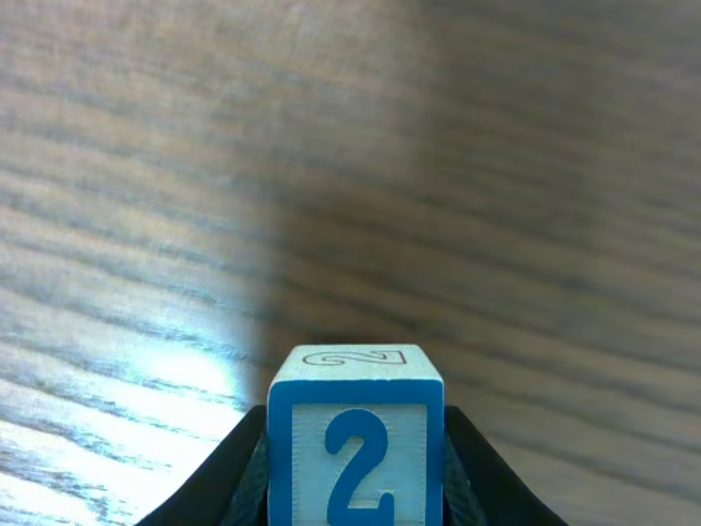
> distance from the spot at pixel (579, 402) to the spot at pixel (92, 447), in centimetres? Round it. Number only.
12
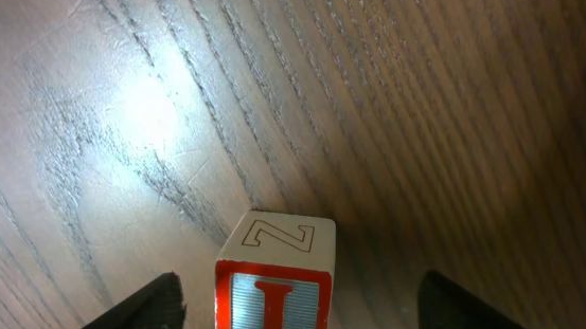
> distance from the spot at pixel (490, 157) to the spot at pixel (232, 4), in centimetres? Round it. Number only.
8
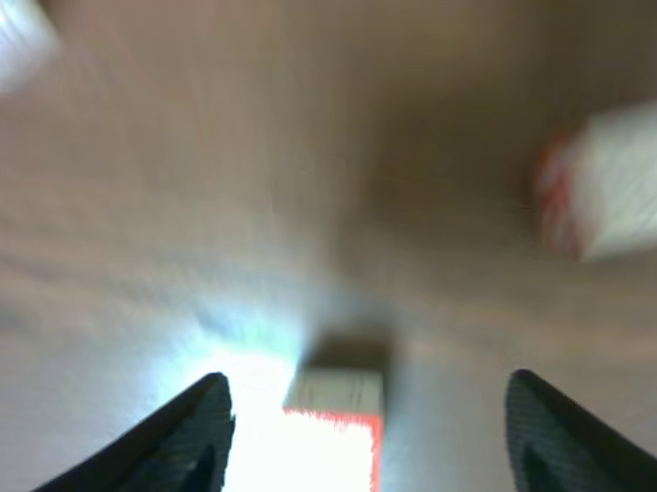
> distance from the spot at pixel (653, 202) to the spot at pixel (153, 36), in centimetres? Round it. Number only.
17
